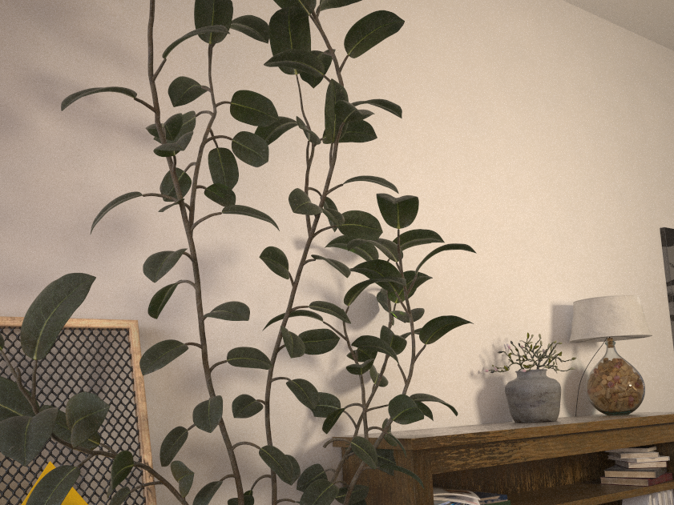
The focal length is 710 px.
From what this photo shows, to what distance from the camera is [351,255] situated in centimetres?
296

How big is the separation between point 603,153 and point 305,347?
110 inches

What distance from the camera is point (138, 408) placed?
2.15m

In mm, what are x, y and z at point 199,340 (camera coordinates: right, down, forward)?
(-485, 310, 2467)

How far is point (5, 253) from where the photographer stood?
7.02 ft

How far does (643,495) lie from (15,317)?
9.50 ft

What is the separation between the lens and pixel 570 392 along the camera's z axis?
366 cm

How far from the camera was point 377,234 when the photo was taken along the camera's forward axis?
222 centimetres

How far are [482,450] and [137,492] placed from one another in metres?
1.26

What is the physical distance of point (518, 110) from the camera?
3.84m

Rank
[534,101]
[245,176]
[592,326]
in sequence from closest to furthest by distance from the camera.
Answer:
[245,176], [592,326], [534,101]

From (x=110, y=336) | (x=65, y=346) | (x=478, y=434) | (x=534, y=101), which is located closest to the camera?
(x=65, y=346)

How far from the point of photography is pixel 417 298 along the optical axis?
3141 mm

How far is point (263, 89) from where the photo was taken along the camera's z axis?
2.86 m

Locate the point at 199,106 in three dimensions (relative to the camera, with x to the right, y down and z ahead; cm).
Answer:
(-51, -54, 266)

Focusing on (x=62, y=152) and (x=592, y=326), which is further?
(x=592, y=326)

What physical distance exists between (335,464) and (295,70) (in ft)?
4.80

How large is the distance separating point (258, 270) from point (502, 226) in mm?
1459

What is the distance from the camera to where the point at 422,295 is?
3162mm

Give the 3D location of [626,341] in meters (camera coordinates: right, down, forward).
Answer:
(1.63, 0.51, 4.05)

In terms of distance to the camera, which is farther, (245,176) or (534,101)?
(534,101)

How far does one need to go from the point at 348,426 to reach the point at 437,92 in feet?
5.49

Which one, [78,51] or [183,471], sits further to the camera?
[78,51]
